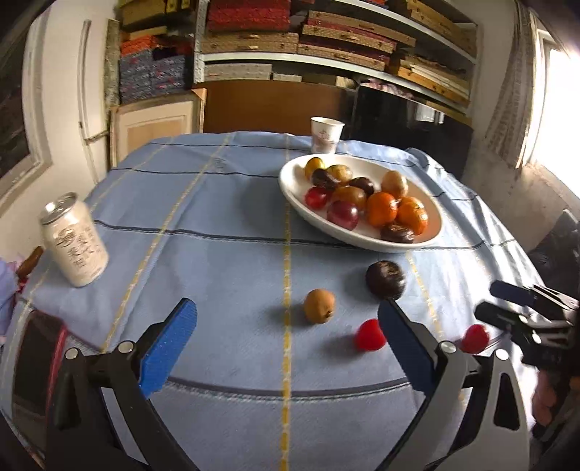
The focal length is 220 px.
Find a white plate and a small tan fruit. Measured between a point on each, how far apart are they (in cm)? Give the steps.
White plate: pixel (363, 241), depth ≈ 22.1 cm
Small tan fruit: pixel (319, 303), depth ≈ 17.2 cm
Offset in the image plane ≈ 7.2 cm
Depth offset = 22.1 - 17.2 = 4.9 cm
Straight-line distance = √(offset in the image plane² + depth offset²) = √(7.2² + 4.9²) = 8.7 cm
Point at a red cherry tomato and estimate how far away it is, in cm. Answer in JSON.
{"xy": [369, 339], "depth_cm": 15.4}
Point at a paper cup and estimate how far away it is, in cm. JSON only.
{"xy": [327, 129], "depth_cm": 44.3}
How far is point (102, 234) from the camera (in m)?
0.229
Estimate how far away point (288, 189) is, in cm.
27.9
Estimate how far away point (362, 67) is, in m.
0.989
